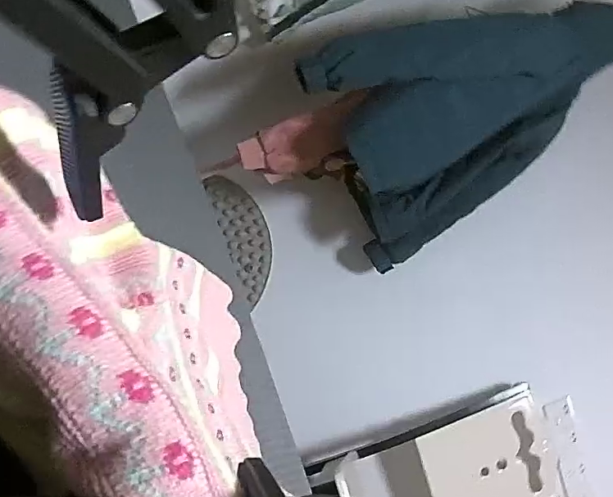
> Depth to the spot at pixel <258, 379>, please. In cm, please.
Around 51.5 cm.
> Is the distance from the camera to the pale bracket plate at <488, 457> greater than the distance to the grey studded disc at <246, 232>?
nope
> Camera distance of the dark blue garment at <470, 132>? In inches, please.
The dark blue garment at <470, 132> sits about 54.4 in away.
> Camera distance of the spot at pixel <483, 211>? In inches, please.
64.9 in.
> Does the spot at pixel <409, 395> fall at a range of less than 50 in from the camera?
nope
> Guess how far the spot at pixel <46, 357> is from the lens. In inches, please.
4.4 in.
